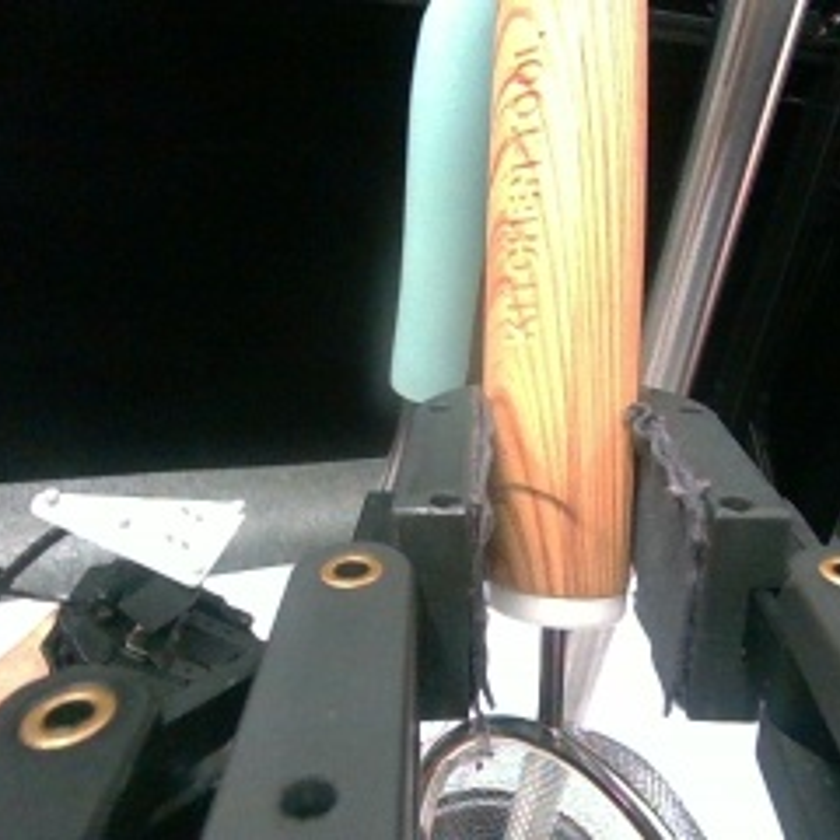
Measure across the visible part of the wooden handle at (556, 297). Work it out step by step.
Real span ≈ 2.1 cm
Edge pixels: (489, 296), (639, 300)
Span in the image = √((639 - 489)² + (300 - 296)²) = 150 px
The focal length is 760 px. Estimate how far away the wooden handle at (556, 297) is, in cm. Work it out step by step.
Distance = focal length × real span / span in the image = 760 × 2.1 / 150 = 10.6 cm
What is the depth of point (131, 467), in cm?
130.2
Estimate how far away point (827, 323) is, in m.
1.368
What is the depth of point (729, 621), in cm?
7.7
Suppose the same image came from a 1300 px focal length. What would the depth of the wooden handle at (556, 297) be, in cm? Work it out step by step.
Distance = focal length × real span / span in the image = 1300 × 2.1 / 150 = 18.2 cm
